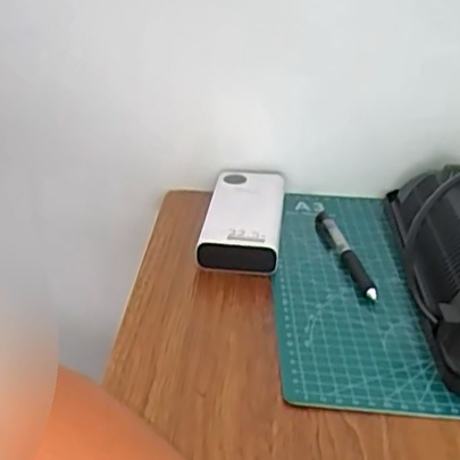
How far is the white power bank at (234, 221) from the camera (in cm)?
60.4
